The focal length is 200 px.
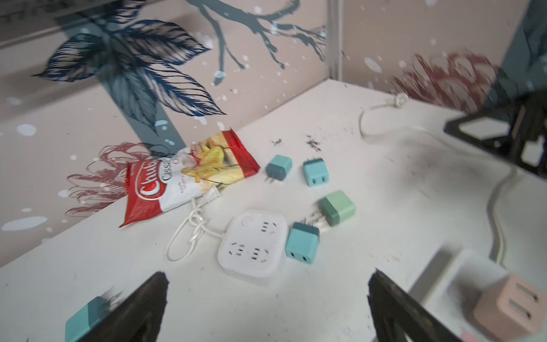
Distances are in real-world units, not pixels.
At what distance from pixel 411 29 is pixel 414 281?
536 millimetres

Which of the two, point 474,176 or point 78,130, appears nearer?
point 474,176

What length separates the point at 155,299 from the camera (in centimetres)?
8.7

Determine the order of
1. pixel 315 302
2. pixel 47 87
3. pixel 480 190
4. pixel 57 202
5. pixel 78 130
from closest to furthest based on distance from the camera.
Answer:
pixel 315 302, pixel 480 190, pixel 47 87, pixel 78 130, pixel 57 202

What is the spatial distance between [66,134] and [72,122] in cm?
2.6

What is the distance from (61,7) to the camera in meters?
0.24

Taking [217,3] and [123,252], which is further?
[217,3]

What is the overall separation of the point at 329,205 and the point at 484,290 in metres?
0.18

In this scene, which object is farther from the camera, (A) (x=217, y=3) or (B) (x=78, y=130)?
(A) (x=217, y=3)

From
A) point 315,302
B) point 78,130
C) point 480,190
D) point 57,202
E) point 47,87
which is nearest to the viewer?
point 315,302

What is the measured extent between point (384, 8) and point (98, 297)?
824 millimetres

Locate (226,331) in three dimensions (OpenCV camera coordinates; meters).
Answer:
(-0.061, 0.192, 0.268)

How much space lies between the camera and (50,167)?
41.6 centimetres

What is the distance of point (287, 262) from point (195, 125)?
42.5 centimetres

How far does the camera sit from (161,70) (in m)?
0.46

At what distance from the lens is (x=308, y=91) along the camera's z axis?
2.268 ft

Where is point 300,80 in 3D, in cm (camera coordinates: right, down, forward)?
(9.4, -29.7, 70.7)

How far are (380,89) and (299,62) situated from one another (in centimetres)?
27.2

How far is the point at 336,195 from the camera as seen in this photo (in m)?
0.35

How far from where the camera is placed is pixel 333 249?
31.3cm

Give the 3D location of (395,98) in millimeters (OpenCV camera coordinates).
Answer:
(304, -171, 519)

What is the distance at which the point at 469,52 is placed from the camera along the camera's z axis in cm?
44.7

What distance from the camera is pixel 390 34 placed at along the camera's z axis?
54.8 centimetres
